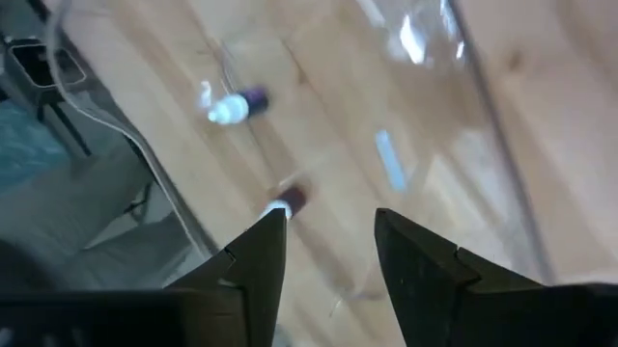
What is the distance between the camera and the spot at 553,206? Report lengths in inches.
6.7 in.
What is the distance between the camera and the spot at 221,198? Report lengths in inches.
11.4 in.
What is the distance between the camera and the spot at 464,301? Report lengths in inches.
2.4 in.
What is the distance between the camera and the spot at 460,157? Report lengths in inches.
7.2 in.
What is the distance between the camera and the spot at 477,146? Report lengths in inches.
7.0 in.
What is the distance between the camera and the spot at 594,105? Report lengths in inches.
5.8 in.
